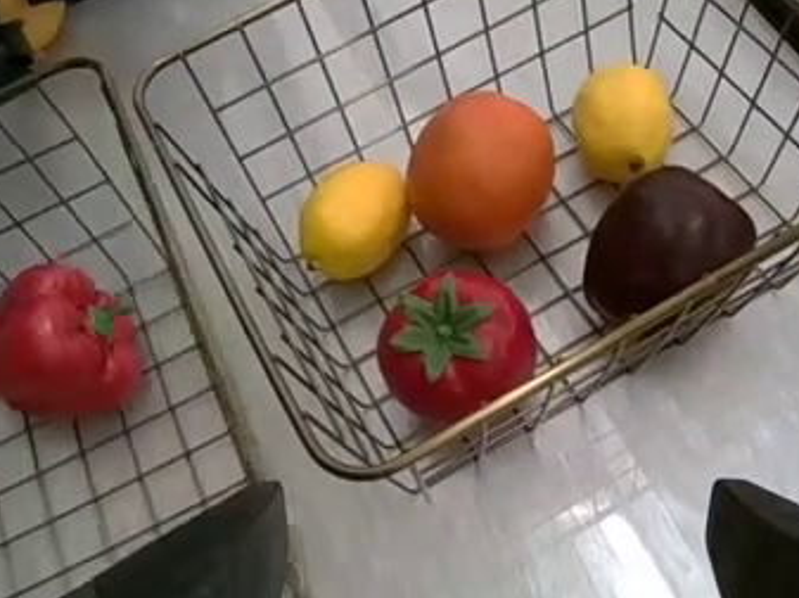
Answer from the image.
Sweeping your gaze from the left side of the picture, which of the red pepper at 55,335 or the red tomato at 456,350 would you notice earlier?

the red pepper

Which way, left or right in the camera view, would the lemon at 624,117 need to slide to close the horizontal gap with the red tomato at 456,350?

left

If the lemon were mistakenly moved to exactly where the red pepper at 55,335 is, would it shift to the left or right?

left

If fog creeps into the image from the top edge, which of the lemon or the red pepper at 55,335 is swallowed first?

the lemon

